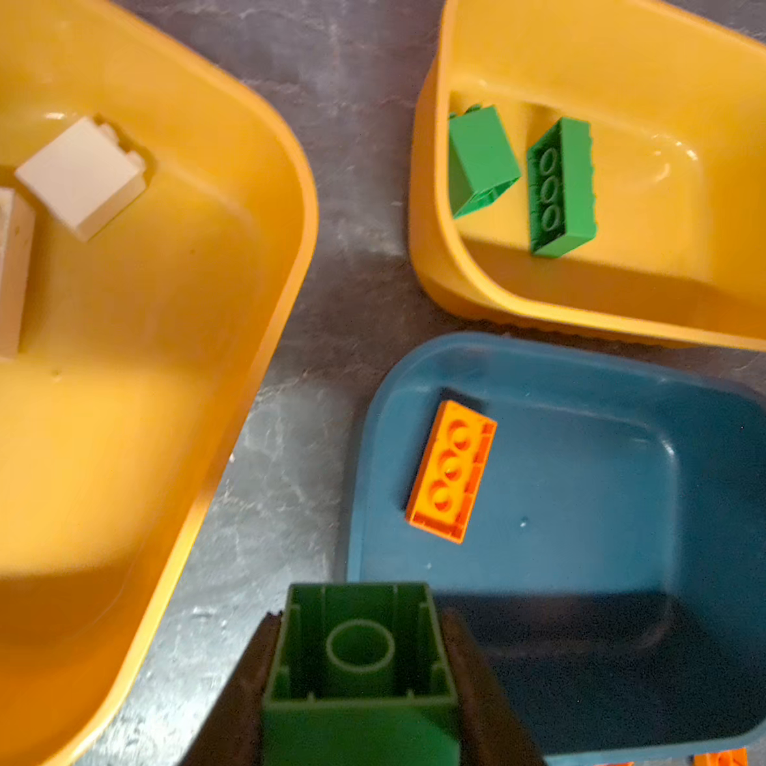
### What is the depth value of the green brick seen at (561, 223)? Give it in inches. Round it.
10 inches.

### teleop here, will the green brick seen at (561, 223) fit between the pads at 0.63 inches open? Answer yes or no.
No.

